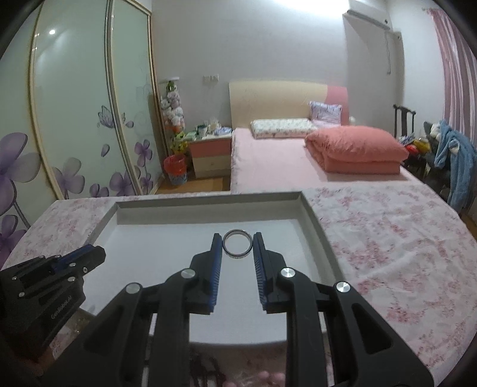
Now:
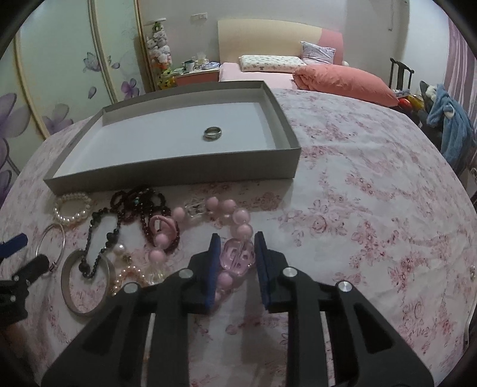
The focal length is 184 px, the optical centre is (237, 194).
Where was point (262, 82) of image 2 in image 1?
[300, 193]
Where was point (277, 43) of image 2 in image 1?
[286, 106]
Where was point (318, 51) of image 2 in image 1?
[326, 110]
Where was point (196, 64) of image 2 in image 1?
[208, 129]
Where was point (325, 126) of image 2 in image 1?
[365, 247]
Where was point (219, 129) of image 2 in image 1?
hidden
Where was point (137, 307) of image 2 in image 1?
on the gripper
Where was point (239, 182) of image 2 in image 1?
hidden
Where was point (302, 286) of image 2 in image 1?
on the gripper
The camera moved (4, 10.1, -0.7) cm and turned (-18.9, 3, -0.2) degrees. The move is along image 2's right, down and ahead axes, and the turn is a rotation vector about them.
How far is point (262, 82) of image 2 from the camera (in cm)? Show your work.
Match in image 1: (300, 193)
Lens distortion: too large to triangulate
Depth ≈ 27.1 cm
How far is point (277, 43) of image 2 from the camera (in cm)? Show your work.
Match in image 1: (286, 106)
Lens distortion: too large to triangulate
Depth ≈ 149.4 cm
